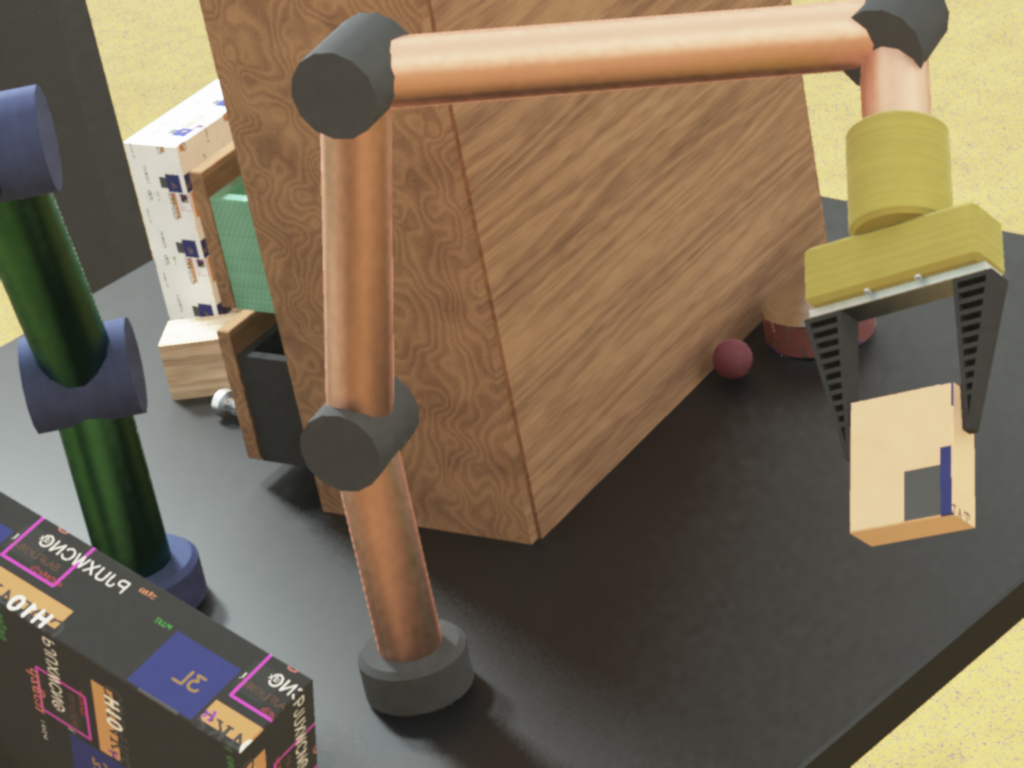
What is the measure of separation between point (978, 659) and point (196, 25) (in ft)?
9.396

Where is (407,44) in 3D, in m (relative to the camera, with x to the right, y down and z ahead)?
(-0.061, -0.198, 1.782)

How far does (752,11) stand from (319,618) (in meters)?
0.547

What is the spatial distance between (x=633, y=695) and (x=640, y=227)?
41.1cm

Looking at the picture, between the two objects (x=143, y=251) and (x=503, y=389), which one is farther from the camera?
(x=143, y=251)

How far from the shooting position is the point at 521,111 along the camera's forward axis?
2.073 metres

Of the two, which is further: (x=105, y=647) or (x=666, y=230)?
(x=666, y=230)

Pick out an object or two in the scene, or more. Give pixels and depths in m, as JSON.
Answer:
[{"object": "ball", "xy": [732, 358], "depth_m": 2.295}]

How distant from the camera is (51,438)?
2.437 m

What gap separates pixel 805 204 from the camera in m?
2.432

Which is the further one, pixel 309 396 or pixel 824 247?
pixel 309 396

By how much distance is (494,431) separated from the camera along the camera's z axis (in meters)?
2.115

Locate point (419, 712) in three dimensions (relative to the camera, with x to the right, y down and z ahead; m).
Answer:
(-0.060, 0.212, 1.974)

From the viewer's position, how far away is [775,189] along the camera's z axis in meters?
2.388

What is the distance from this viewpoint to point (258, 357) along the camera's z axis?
2248 mm

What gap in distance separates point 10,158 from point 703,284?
63.4cm

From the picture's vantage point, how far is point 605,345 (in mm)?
2198

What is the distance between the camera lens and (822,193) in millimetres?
4699
